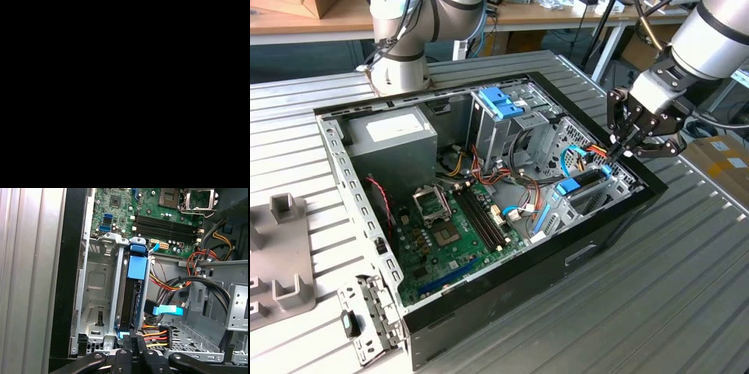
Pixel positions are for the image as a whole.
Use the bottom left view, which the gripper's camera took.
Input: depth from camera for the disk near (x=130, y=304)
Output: 19 cm.
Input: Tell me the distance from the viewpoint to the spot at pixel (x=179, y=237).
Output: 33 cm.
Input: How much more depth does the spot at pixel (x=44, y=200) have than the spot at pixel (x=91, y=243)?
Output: 11 cm.
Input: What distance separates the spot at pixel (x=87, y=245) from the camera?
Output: 17 cm.
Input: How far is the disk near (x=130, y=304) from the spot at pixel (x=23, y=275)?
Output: 26 cm.
